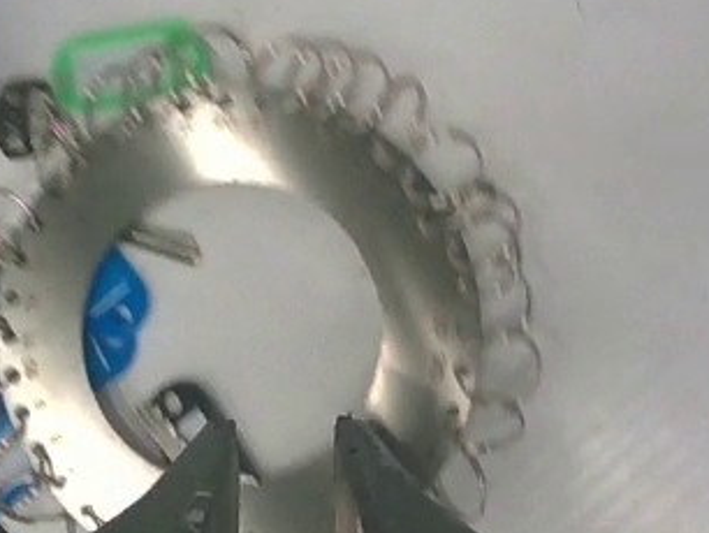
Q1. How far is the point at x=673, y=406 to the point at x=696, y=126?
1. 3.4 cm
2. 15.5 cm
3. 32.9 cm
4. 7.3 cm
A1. 4

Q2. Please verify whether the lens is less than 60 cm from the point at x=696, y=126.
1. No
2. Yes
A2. 2

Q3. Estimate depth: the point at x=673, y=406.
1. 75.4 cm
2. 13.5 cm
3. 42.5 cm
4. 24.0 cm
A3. 4

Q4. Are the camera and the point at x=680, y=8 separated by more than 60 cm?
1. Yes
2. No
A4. 2

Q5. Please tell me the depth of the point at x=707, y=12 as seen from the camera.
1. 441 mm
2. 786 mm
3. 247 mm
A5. 3

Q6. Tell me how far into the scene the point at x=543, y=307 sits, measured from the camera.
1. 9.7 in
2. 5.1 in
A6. 1

